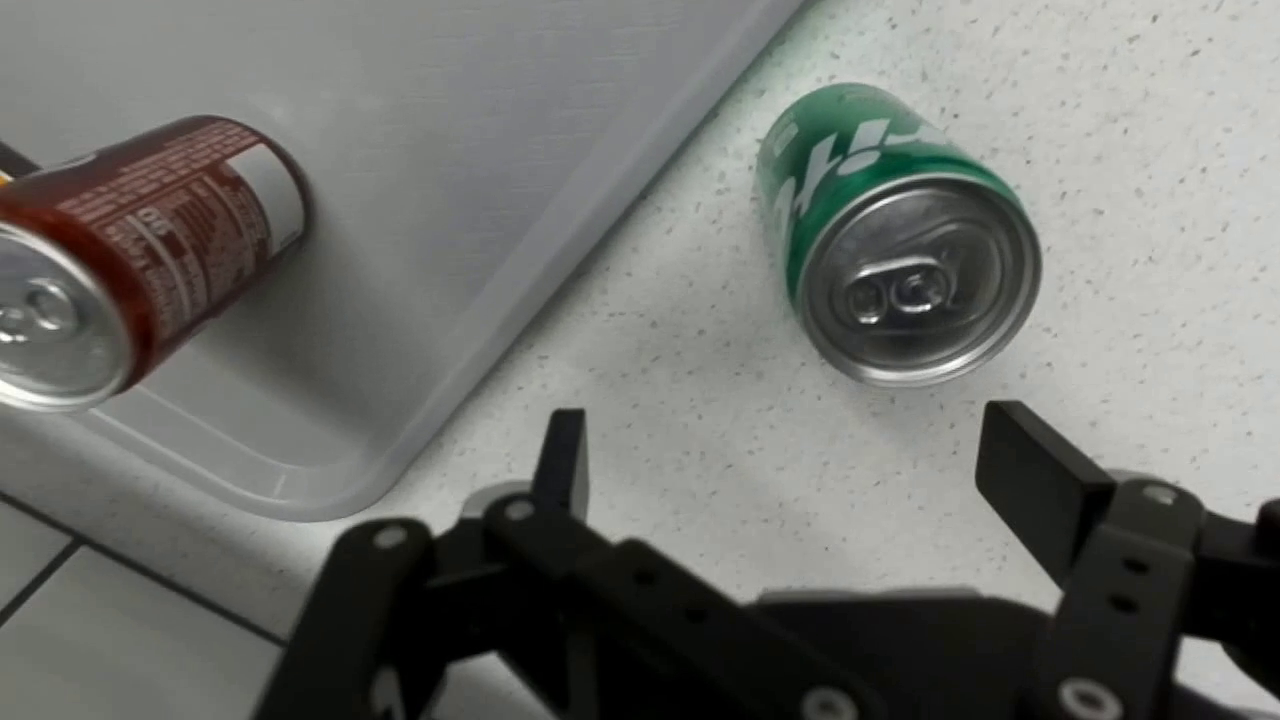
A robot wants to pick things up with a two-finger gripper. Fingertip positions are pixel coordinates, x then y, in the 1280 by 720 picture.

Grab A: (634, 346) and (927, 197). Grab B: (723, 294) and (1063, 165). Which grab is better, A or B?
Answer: B

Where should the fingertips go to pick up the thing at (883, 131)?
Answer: [[761, 313], [1027, 150]]

